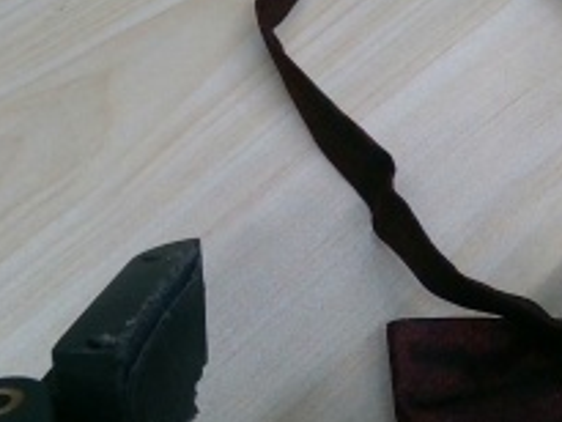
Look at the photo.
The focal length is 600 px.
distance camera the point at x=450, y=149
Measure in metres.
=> I'd estimate 0.155m.
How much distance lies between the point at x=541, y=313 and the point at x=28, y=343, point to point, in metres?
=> approx 0.117m
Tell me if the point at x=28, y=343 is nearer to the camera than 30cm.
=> Yes.
